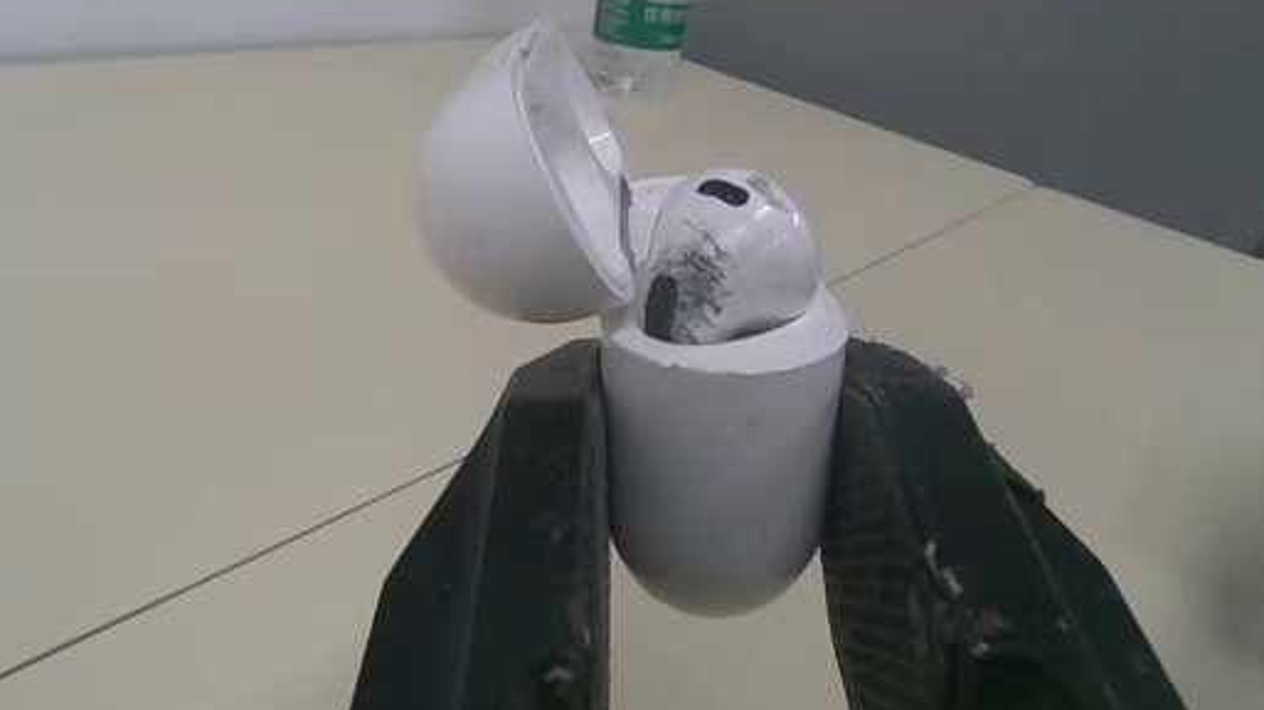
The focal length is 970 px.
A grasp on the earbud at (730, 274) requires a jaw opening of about 13 mm.
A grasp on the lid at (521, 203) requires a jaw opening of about 17 mm.
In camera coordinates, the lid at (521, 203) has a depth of 72 mm.
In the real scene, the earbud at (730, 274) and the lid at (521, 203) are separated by 17 mm, point to point.
